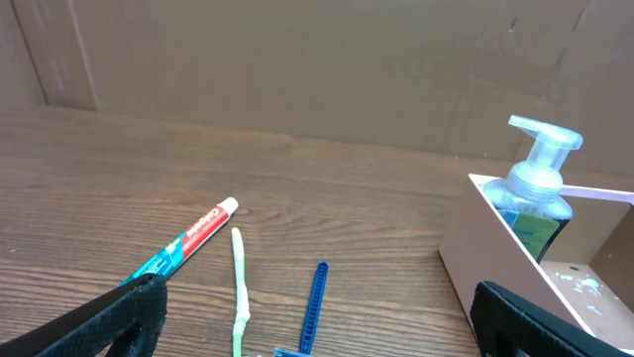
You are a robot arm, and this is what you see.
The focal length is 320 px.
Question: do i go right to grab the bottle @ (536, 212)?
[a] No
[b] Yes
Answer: b

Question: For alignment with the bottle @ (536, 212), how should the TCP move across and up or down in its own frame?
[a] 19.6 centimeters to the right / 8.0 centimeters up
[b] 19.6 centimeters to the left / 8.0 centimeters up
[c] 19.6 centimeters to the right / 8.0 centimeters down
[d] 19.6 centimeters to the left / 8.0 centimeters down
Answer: c

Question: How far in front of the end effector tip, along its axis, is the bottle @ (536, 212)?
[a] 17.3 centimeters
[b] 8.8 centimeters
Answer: a

